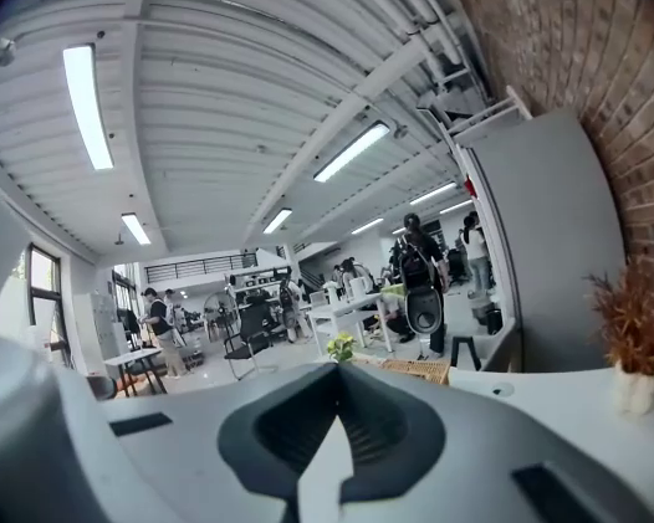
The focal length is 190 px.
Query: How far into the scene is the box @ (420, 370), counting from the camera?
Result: 0.39 metres
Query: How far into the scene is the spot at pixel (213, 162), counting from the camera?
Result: 2.16 metres
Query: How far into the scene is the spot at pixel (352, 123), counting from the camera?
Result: 2.11 metres
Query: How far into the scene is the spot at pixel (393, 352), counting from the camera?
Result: 2.23 metres
